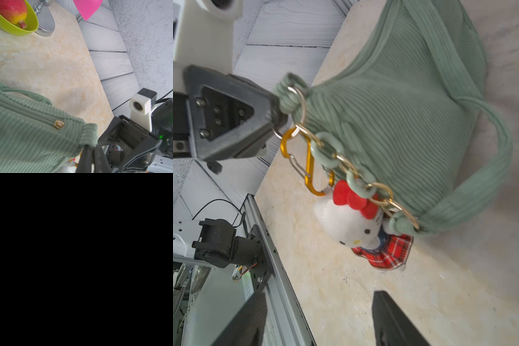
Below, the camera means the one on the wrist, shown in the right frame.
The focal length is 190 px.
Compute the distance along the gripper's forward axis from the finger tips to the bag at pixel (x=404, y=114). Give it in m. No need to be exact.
0.09 meters
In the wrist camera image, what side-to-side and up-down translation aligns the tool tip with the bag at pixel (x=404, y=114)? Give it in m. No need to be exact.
0.06 meters to the right and 0.07 meters up
